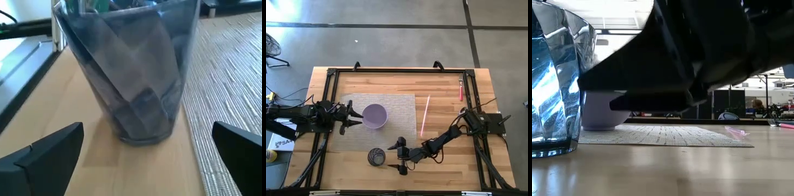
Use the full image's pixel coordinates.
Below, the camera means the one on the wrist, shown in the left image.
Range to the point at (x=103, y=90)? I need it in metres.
It's 0.122 metres away.
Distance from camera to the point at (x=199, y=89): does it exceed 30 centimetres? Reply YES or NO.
NO
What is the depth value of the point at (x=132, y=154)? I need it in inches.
5.8 inches.
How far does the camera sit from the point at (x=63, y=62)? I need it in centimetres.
Close to 30.6 centimetres.
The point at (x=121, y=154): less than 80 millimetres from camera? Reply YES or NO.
NO
